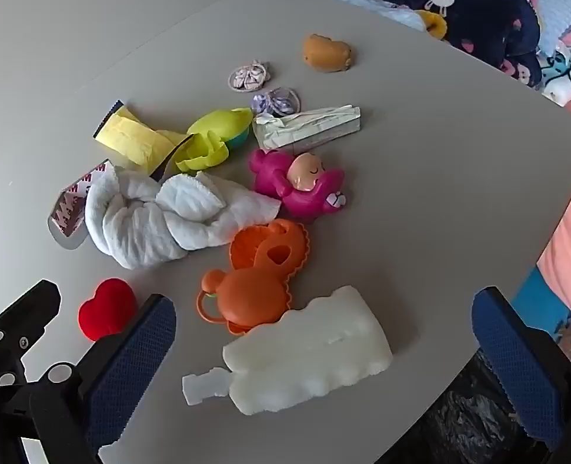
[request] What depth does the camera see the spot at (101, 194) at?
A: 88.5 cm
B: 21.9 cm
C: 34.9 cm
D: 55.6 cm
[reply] B
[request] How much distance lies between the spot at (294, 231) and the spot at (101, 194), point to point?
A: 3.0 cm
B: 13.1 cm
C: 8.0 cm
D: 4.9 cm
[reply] B
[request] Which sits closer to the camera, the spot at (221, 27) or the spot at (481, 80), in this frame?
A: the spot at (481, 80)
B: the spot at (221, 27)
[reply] A
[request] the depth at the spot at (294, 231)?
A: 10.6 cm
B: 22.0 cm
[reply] B
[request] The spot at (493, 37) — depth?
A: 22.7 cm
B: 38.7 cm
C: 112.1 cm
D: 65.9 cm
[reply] B
